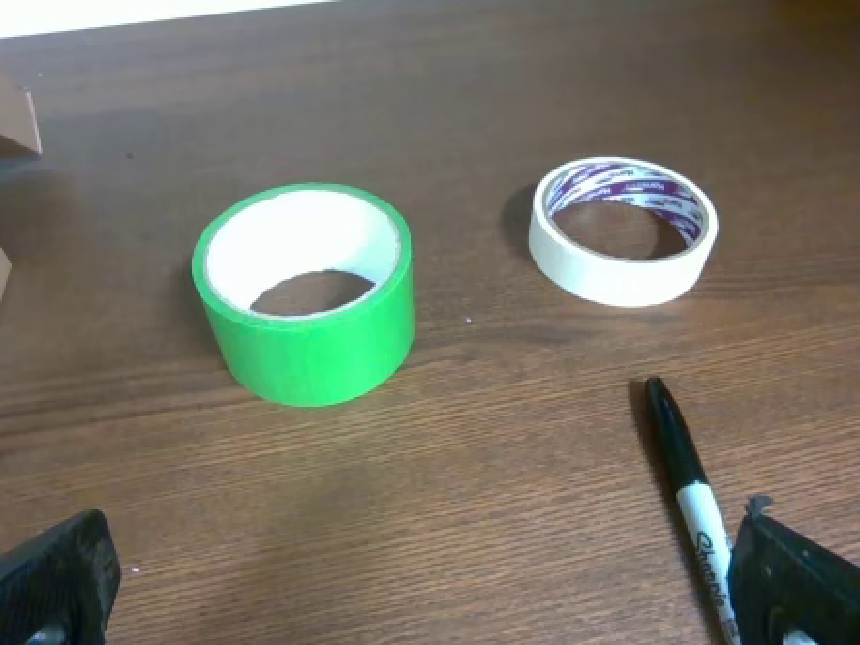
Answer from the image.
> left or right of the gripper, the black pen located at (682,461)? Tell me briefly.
Compared with the jaws, the black pen located at (682,461) is off to the right.
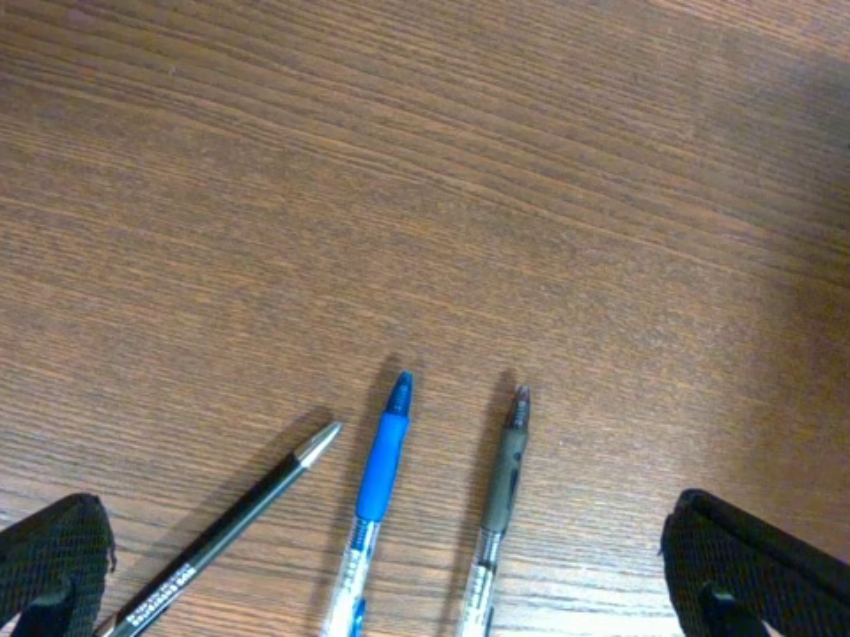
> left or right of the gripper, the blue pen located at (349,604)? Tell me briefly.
Compared with the jaws, the blue pen located at (349,604) is off to the left.
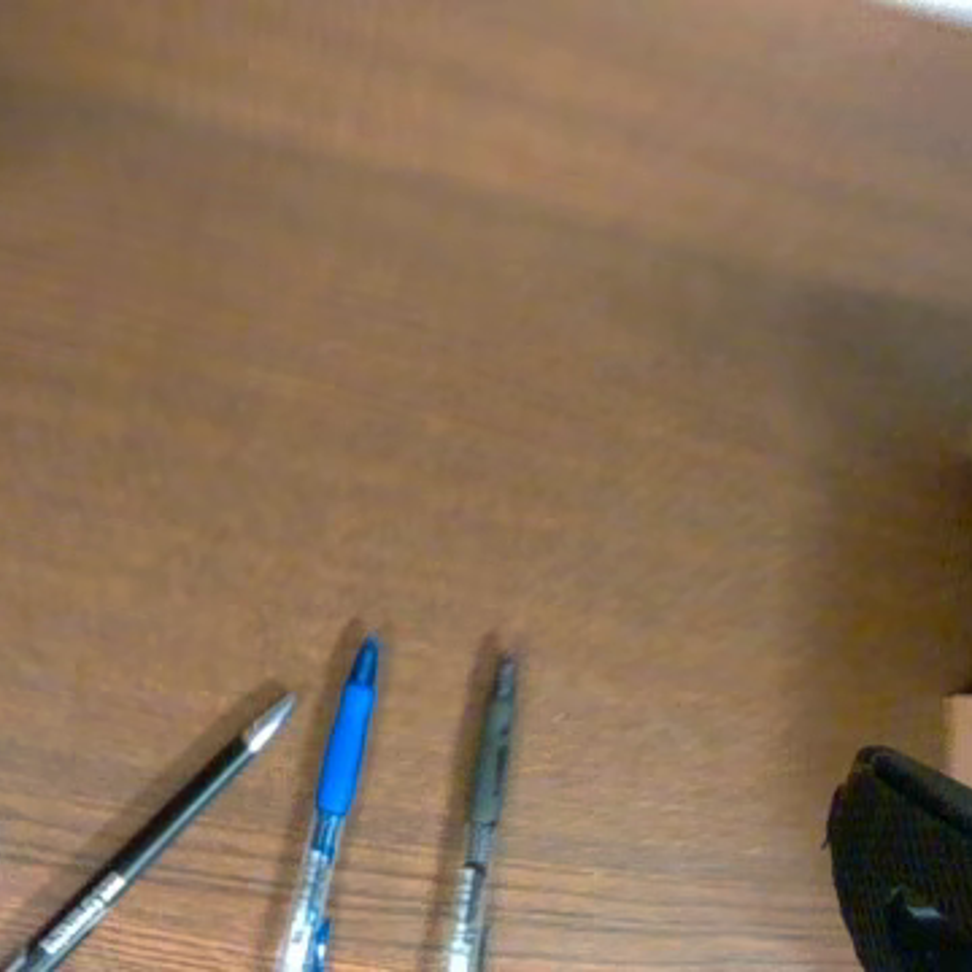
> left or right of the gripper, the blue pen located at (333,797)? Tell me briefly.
Compared with the jaws, the blue pen located at (333,797) is off to the left.
